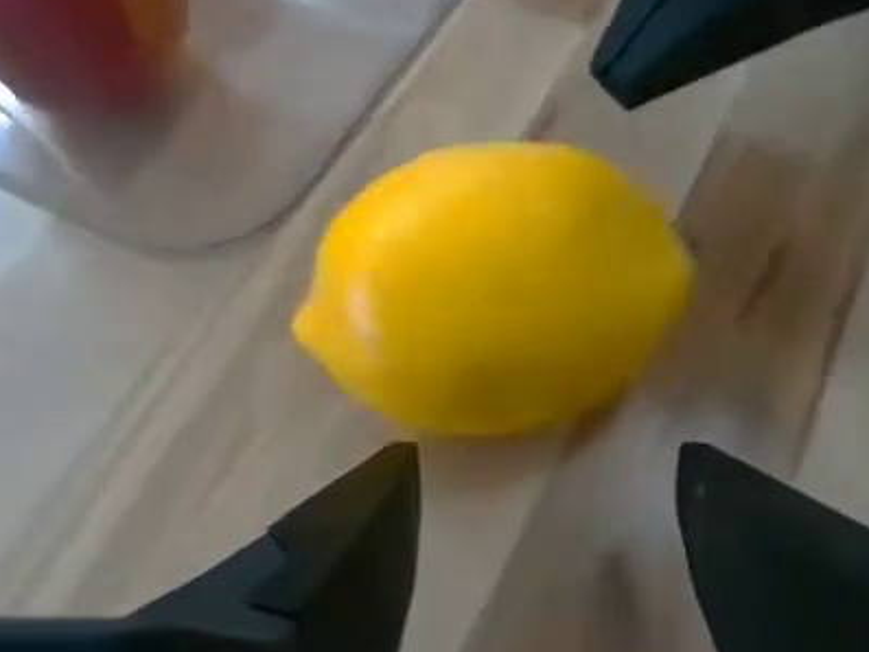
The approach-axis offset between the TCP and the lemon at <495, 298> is 1.4 centimetres.
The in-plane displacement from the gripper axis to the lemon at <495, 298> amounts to 1.0 centimetres left and 2.5 centimetres up.
